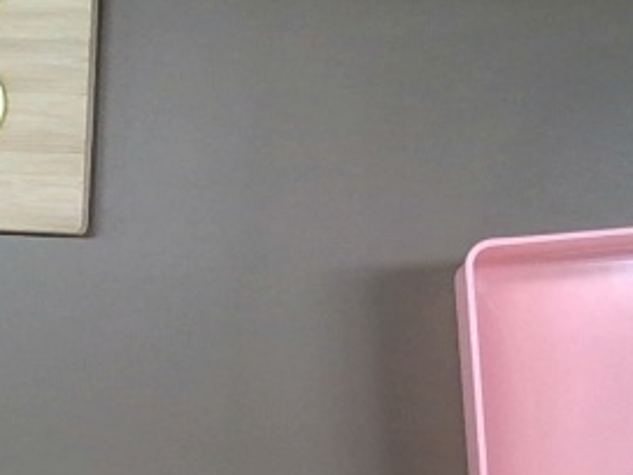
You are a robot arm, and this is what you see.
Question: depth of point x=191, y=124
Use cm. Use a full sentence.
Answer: Point x=191, y=124 lies at roughly 61.4 cm from the camera.

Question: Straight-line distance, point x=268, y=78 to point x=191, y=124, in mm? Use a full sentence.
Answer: The direct distance between point x=268, y=78 and point x=191, y=124 works out to 60 mm.

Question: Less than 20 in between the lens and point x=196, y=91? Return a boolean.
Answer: False

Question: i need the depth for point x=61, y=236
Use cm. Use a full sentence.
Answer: The depth of point x=61, y=236 is 60.7 cm.

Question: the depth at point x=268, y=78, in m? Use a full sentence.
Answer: Seen from the camera, point x=268, y=78 lies at a depth of 0.617 m.

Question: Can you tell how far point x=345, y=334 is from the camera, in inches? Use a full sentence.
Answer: Point x=345, y=334 is at a depth of 23.8 in.

